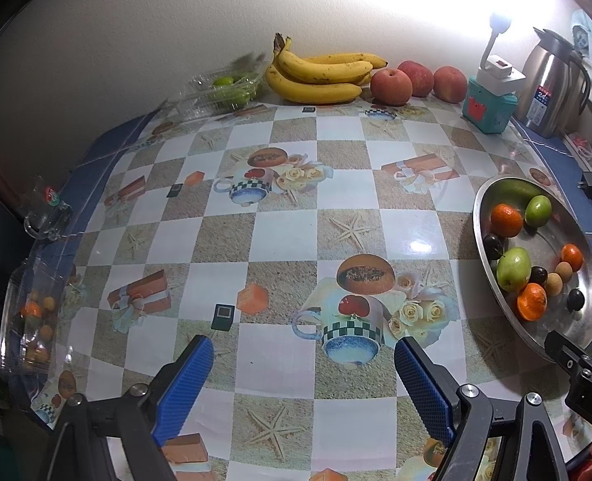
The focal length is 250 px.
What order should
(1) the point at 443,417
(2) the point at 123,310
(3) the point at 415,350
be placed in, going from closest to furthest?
(1) the point at 443,417
(3) the point at 415,350
(2) the point at 123,310

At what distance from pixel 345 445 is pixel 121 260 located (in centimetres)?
32.7

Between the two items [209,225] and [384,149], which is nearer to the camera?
[209,225]

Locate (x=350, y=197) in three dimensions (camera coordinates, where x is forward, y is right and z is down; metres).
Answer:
(0.276, 0.061, -0.049)

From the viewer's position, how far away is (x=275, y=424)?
0.163 m

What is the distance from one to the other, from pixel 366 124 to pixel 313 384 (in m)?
0.350

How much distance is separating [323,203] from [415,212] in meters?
0.102

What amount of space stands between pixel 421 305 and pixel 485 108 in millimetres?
367

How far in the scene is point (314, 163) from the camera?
12.27 inches

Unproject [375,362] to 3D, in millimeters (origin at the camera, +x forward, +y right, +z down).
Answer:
(181, 65, 98)

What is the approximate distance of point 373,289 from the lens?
8.52 inches

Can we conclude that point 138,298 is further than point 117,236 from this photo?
No

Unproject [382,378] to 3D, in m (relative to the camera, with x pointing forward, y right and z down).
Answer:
(0.173, 0.070, 0.110)

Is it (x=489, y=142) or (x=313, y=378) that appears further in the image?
(x=489, y=142)

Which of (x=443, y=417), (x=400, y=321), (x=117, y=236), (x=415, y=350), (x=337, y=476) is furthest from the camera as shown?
(x=117, y=236)

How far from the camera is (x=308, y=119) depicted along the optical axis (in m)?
0.367

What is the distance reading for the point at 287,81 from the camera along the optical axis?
383 mm

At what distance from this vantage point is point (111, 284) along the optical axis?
25.7 centimetres

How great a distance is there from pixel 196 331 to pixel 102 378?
5.70 inches

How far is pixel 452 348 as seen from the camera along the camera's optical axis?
175 mm

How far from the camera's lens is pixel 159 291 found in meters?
0.243

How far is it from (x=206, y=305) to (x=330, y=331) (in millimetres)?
119

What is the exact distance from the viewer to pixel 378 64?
1.225 feet
